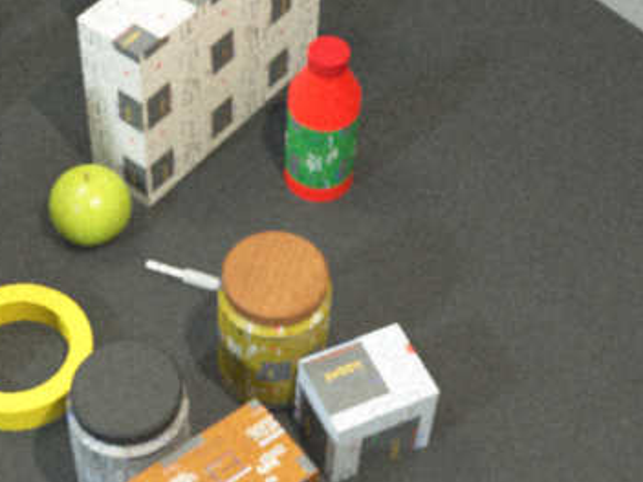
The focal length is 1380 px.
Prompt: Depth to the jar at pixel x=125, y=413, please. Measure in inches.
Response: 32.6 inches

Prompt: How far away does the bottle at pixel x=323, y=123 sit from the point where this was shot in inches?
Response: 39.3 inches

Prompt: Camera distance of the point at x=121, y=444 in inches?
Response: 32.5 inches

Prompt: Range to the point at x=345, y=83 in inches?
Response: 38.9 inches

